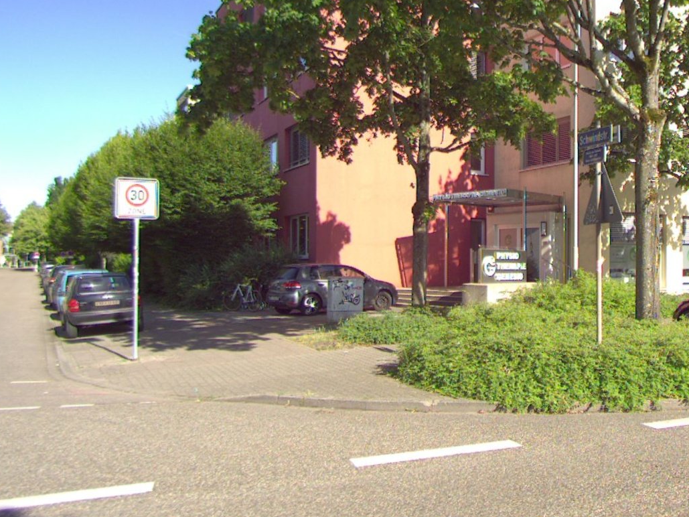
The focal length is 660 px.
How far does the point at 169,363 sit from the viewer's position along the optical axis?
11.1 meters

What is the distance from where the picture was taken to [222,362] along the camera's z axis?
11143 mm

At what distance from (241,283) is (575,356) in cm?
1675

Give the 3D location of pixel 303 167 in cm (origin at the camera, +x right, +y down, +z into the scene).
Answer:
(-143, -322, 2492)

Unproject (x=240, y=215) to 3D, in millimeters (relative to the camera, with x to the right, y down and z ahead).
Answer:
(-3749, -1537, 25432)

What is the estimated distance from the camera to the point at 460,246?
26468 mm

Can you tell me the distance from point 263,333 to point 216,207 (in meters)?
11.5

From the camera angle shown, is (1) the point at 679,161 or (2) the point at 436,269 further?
(2) the point at 436,269

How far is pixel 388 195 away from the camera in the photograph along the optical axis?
990 inches

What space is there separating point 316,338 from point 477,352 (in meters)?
5.14

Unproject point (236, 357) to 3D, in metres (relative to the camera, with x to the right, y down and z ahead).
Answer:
(-1.71, 1.56, 11.35)

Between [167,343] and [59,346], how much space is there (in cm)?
221

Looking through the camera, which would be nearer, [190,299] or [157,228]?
[190,299]

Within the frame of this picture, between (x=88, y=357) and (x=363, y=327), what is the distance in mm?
4769

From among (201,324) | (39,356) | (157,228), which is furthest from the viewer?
(157,228)

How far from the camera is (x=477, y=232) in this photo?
27.1m

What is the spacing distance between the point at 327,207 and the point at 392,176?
2867 millimetres

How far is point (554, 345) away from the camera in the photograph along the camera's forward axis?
25.3 feet

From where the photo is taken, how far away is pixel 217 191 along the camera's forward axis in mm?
25010

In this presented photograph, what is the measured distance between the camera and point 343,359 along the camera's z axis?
412 inches

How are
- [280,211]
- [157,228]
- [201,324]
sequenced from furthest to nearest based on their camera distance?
1. [280,211]
2. [157,228]
3. [201,324]

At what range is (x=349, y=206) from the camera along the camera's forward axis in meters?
24.6

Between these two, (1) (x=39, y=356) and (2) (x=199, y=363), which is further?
(1) (x=39, y=356)
